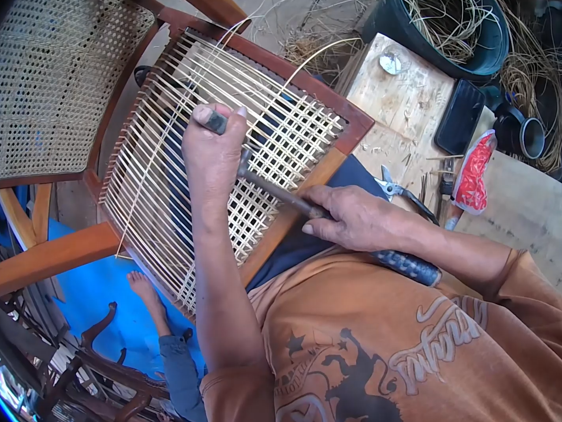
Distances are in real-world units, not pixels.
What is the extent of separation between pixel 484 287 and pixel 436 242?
0.372 ft

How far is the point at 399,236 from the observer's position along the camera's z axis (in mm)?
222

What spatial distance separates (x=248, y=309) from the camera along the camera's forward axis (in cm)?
28.0

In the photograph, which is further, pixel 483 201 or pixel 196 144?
pixel 483 201

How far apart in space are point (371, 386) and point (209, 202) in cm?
23.5

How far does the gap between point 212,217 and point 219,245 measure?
0.032 metres

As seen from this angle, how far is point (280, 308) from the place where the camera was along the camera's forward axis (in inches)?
12.53

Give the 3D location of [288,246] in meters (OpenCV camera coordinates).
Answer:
(0.011, 0.058, 0.391)

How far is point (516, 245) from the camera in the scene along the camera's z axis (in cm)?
28.4

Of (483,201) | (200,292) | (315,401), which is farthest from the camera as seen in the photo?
(483,201)

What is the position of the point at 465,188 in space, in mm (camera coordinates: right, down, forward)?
(368, -47, 384)

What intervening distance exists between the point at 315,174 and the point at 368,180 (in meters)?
0.102

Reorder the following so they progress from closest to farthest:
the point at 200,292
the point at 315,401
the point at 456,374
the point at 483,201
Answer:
the point at 456,374 → the point at 315,401 → the point at 200,292 → the point at 483,201

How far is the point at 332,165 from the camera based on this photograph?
0.318 metres

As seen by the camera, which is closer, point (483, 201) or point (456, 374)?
point (456, 374)

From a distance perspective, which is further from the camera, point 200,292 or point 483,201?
point 483,201

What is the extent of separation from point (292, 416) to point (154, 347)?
122.6 centimetres

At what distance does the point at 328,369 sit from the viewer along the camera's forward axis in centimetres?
19.3

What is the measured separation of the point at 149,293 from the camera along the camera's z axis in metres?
0.864

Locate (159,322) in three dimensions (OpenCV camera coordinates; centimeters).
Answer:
(-50.8, 43.7, 81.8)

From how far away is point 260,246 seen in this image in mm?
368

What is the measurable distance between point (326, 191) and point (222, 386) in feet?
0.841

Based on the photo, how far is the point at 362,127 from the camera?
11.69 inches
